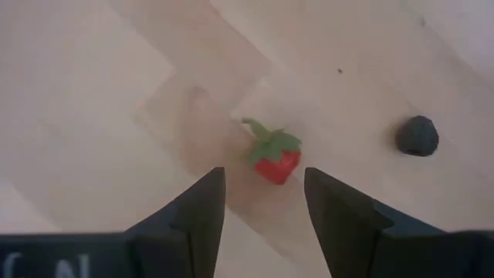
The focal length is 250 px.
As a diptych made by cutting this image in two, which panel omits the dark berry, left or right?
left
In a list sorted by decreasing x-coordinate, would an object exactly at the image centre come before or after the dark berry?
after
